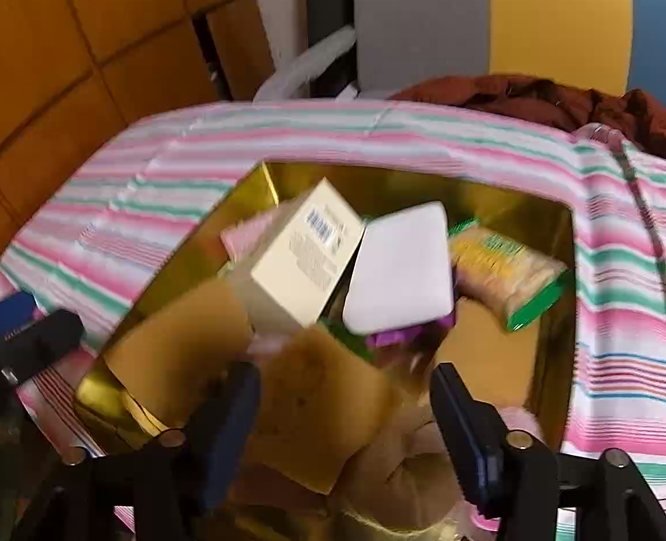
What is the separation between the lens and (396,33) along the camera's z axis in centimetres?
78.8

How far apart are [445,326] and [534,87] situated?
57.7 centimetres

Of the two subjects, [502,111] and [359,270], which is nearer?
[359,270]

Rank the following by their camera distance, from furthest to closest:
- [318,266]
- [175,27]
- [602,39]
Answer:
1. [175,27]
2. [602,39]
3. [318,266]

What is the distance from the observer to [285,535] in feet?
0.519

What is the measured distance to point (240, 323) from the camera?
0.602 ft

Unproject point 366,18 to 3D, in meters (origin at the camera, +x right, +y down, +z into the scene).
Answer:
(0.087, -0.696, 0.793)

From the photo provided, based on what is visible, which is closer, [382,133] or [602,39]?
[382,133]

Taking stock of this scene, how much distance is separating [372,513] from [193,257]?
229mm

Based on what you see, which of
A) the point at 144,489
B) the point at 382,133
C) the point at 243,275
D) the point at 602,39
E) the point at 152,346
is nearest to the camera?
the point at 144,489

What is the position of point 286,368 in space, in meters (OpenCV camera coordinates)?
(-0.022, 0.046, 0.162)

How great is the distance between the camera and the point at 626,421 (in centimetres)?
15.2

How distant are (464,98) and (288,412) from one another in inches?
23.16

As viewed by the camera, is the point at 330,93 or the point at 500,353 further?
the point at 330,93

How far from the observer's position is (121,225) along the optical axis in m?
0.398

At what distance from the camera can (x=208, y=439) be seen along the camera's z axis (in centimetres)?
7.3

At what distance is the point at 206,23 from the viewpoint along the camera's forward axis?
90.2 centimetres

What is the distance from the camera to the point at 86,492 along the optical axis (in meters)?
0.051

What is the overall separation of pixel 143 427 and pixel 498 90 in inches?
26.98

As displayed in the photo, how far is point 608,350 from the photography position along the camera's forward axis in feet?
0.622

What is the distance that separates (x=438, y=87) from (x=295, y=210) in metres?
0.556

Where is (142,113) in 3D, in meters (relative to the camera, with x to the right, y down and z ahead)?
(-0.535, -0.438, 0.819)

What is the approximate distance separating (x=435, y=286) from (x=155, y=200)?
387 millimetres
